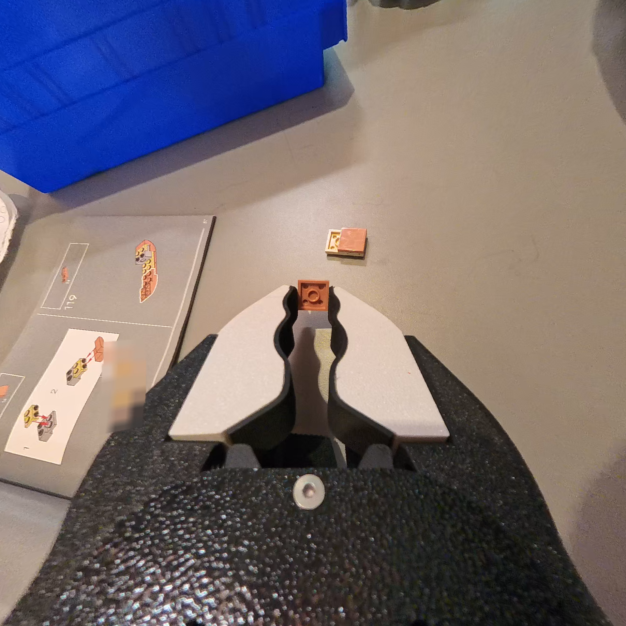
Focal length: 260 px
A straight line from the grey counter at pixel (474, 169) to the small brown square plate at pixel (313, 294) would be 5.4 inches long.
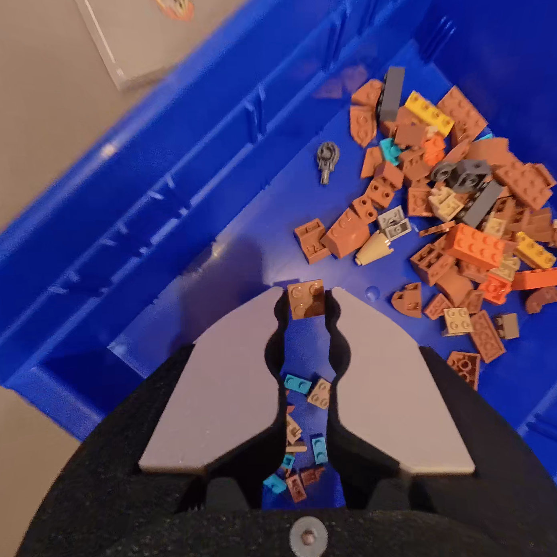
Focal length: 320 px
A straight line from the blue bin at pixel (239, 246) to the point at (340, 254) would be 2.3 inches long.
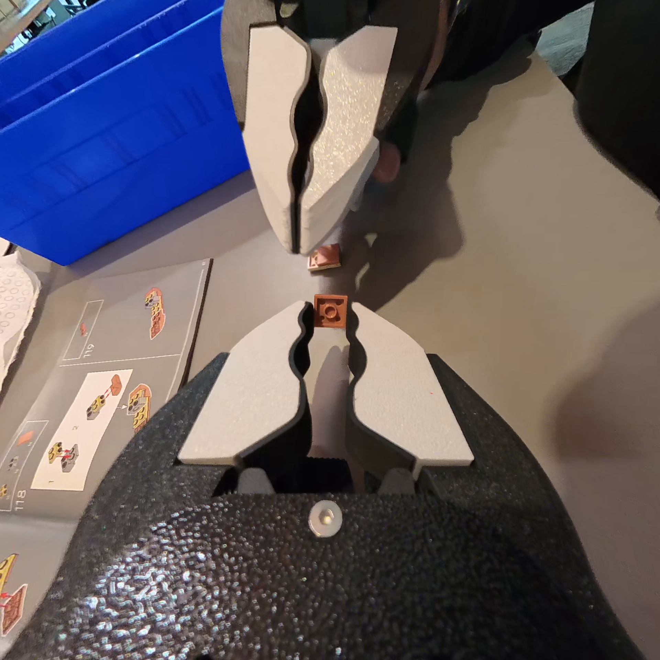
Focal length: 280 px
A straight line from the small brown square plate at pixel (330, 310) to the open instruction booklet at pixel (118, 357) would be 7.1 inches long.
